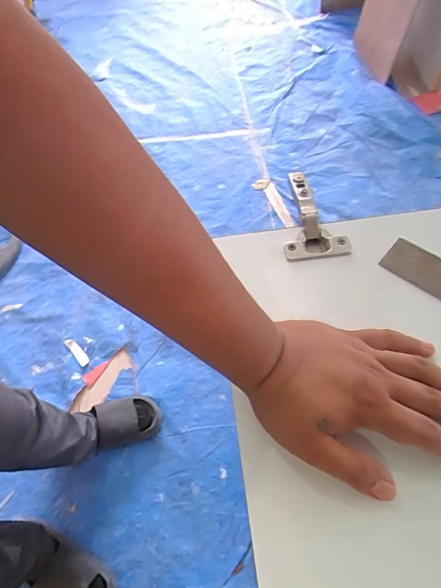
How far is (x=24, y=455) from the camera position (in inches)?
29.25

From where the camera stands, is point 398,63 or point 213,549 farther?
point 398,63

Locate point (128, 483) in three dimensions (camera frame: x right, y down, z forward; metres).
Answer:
(-0.229, 0.473, 1.013)

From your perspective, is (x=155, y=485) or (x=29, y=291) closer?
(x=155, y=485)

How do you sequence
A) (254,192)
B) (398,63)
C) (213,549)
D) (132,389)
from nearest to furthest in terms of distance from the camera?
1. (213,549)
2. (132,389)
3. (254,192)
4. (398,63)

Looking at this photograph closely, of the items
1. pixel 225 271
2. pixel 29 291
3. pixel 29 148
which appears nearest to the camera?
pixel 29 148

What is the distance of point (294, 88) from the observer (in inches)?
70.53

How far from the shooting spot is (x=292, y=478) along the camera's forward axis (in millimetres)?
286

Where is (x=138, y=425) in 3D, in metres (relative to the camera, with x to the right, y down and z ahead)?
(-0.206, 0.332, 1.026)

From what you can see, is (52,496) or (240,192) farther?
(240,192)

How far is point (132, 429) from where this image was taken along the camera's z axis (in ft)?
3.361

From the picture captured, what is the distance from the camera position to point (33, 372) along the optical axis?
3.876 ft

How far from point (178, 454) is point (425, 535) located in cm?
84.2

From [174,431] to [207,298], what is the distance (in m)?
0.892

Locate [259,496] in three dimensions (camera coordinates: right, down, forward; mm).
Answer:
(27, 140, 282)

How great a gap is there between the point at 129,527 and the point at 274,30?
217.9cm

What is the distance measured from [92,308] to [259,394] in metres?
1.088

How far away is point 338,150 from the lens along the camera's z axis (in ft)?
5.160

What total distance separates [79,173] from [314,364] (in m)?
0.192

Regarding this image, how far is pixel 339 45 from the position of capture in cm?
193.1

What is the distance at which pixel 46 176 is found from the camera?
0.185 metres

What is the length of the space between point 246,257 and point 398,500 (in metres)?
0.233

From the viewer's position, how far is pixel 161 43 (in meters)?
2.116
